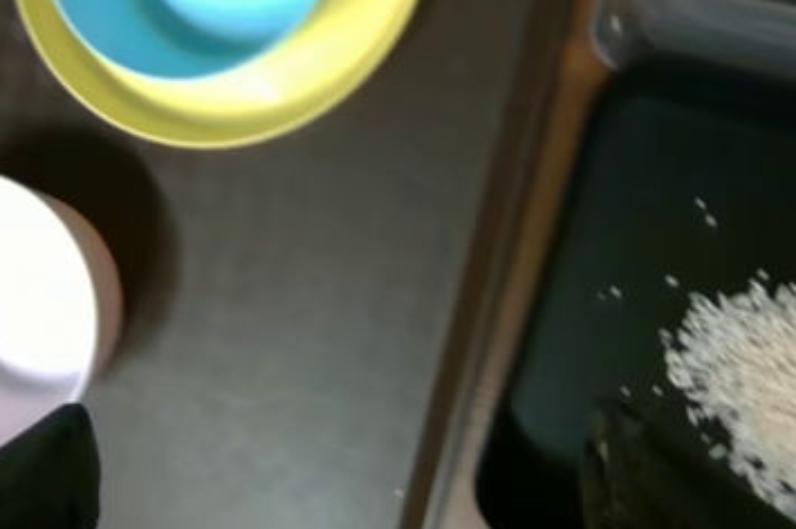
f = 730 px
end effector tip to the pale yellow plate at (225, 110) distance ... 23.9 centimetres.
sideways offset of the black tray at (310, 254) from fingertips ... 0.8 centimetres to the left.
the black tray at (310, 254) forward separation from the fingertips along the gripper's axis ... 20.8 centimetres.
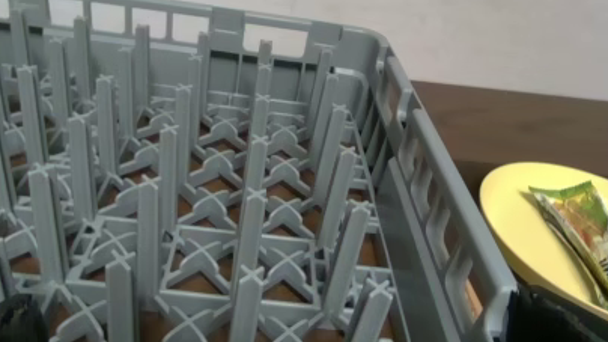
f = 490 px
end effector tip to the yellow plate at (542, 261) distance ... 33.5 centimetres.
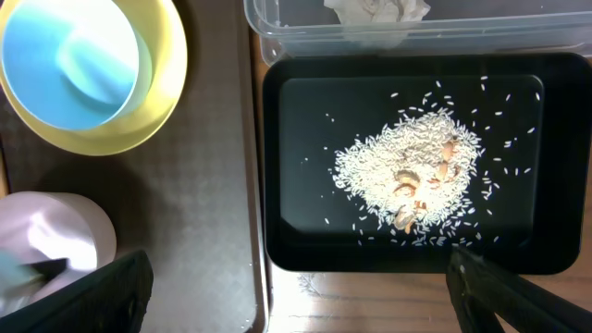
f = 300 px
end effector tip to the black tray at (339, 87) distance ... 22.7 centimetres.
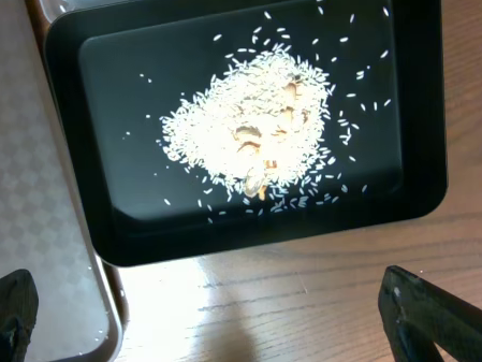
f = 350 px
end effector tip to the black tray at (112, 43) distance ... 23.4 centimetres.
